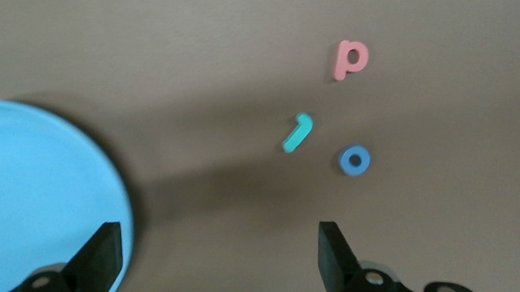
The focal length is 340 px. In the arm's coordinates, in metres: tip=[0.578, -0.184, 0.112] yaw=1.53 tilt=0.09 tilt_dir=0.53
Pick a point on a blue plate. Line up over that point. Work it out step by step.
Blue plate: at (30, 186)
Going straight down, the gripper lands at: (222, 152)
Error right in the picture ≈ -0.155 m
Error up in the picture ≈ -0.019 m
Picture right, in the arm's axes = (cos(yaw), sin(yaw)) = (cos(1.53), sin(1.53)) = (0.041, 0.999)
Picture up, in the arm's axes = (-sin(yaw), cos(yaw)) = (-0.999, 0.041)
Move = error right × picture right + error up × picture up = -0.155 × (0.041, 0.999) + (-0.019) × (-0.999, 0.041) = (0.013, -0.156) m
New position = tip + move = (0.578, -0.184) + (0.013, -0.156) = (0.591, -0.340) m
Length of the move = √(0.013² + (-0.156)²) = 0.157 m
Already lined up (within 0.02 m)? 0.157 ≥ 0.02, so no
